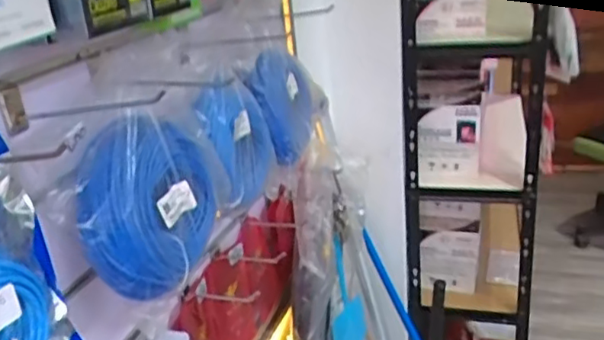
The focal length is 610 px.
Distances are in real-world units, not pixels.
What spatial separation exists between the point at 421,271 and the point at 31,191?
1194mm

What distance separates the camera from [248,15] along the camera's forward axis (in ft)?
2.59

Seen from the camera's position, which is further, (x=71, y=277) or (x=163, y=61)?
(x=163, y=61)

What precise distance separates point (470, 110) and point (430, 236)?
0.41 meters

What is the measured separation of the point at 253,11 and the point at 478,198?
92.0 centimetres

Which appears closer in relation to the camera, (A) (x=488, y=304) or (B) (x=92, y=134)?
(B) (x=92, y=134)

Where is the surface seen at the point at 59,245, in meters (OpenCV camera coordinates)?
(-0.214, 0.067, 0.535)

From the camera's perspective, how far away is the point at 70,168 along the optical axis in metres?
0.52

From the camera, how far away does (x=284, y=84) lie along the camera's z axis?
0.85 metres

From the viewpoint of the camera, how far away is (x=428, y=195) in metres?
1.45

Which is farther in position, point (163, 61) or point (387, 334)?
point (387, 334)

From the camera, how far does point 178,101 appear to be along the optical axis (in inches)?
23.97

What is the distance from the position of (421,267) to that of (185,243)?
3.477ft

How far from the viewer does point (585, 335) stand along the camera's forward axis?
2.08 meters

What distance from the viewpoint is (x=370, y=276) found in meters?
1.31

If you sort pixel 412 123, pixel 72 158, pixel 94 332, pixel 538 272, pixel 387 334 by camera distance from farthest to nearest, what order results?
pixel 538 272 > pixel 387 334 > pixel 412 123 > pixel 94 332 > pixel 72 158

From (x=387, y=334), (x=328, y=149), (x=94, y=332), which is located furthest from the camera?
(x=387, y=334)

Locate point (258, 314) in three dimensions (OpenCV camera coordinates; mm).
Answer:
(-66, 221, 924)

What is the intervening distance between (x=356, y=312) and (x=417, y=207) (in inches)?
11.73

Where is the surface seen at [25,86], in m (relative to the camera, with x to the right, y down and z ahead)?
(-0.248, -0.075, 0.543)

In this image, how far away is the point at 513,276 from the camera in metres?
1.67

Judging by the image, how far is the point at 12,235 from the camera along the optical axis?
0.47 metres

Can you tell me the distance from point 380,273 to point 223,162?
2.510 ft
